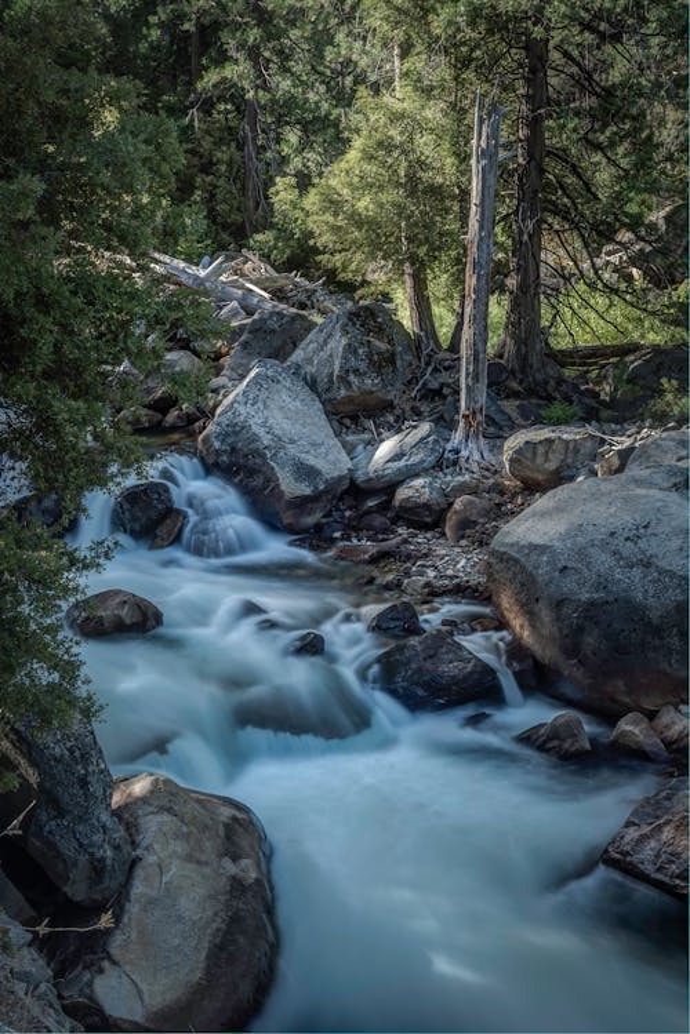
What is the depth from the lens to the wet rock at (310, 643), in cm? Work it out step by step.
Opposite edges: (291, 644), (325, 644)
Real span parallel to the image plane ~ 31.9 cm
Apparent span = 325 - 291 = 34 px
Focal length ~ 920 px
Distance from the camera = focal length * real span / apparent span = 920 * 31.9 / 34 = 863.2 cm
